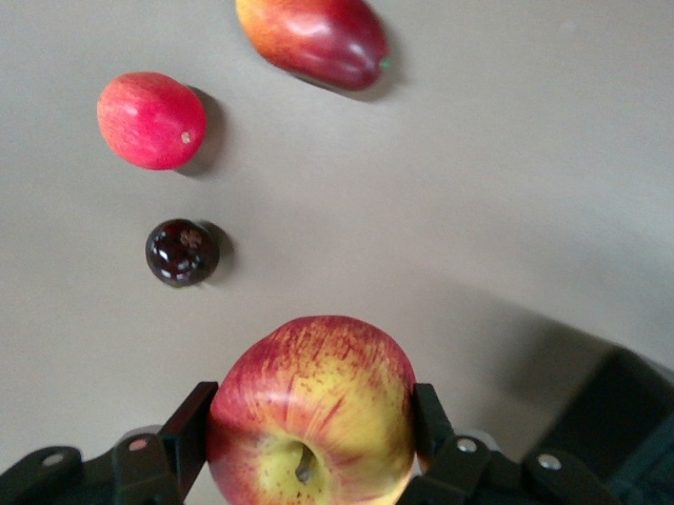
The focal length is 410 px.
1. Suppose a depth-based mist overlay is applied to the picture. Which of the apple or the small dark round fruit seen at <181, 254> would be hidden less by the mist?
The apple
2. If the apple is towed to the right on screen, is it being pulled toward the small dark round fruit seen at <181, 254>?
No
3. In pixel coordinates with the origin at the top-left and y increasing downward, which has the smaller y value: the small dark round fruit seen at <181, 254> or the apple?
The small dark round fruit
4. Suppose the robot spins its wrist half a turn around the camera's viewing axis. Would the small dark round fruit seen at <181, 254> then appear right or left of the apple?
Right
5. If a sonar at the camera pinged, whose echo would come back first, the small dark round fruit seen at <181, 254> or the apple?
The apple
6. Suppose the picture is drawn on a screen starting at its top row. Which shows up first, the apple or the small dark round fruit seen at <181, 254>?
The small dark round fruit
